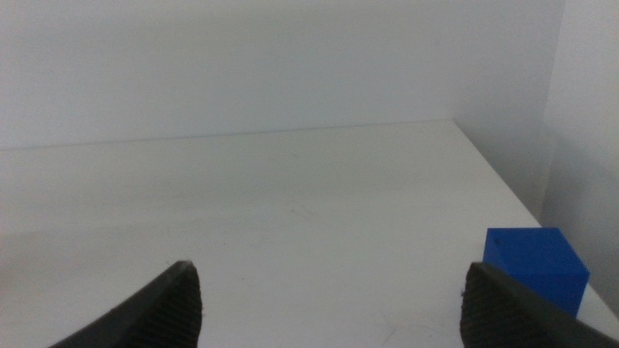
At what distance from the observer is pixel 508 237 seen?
30.8 centimetres

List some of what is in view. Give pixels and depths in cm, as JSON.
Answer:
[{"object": "white table", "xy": [289, 193], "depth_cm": 49.4}, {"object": "blue cube", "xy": [535, 269], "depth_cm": 27.8}]

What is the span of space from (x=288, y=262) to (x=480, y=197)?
0.22m

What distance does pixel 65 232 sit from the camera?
17.85 inches

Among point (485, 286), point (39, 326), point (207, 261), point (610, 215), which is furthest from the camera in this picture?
point (610, 215)

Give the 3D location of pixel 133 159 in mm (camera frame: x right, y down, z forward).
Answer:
(-234, -24, 606)

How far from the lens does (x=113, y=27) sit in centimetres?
58.0

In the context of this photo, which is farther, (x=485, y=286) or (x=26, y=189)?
(x=26, y=189)

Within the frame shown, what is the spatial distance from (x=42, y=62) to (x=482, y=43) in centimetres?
60.2

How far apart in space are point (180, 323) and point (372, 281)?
0.901 ft

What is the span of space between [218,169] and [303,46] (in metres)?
0.20

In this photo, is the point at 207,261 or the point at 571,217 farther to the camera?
the point at 571,217

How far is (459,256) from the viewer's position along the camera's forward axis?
0.38 m

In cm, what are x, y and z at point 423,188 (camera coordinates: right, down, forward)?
(13.3, 1.4, 48.4)

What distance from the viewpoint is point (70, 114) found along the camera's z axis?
637mm

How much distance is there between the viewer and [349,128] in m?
0.65

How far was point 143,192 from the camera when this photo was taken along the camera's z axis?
519mm

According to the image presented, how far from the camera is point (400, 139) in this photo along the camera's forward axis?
60.5 cm
